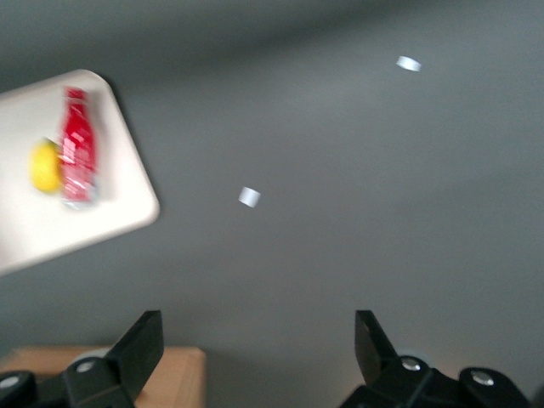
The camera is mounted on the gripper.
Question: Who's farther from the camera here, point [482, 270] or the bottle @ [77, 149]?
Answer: point [482, 270]

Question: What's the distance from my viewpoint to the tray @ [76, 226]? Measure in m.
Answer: 0.571

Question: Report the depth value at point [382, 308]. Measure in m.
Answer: 0.653

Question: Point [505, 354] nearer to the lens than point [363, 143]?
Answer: no

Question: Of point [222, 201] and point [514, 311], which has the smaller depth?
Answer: point [222, 201]

